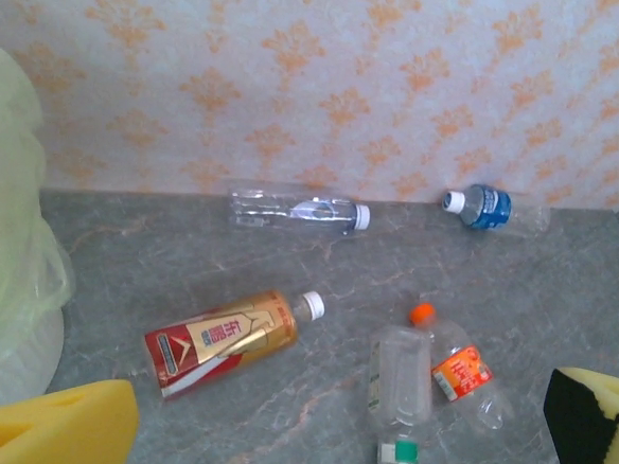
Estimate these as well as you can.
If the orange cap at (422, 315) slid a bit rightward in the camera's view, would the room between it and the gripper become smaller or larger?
larger

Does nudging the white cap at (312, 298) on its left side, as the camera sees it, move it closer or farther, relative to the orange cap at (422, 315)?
closer

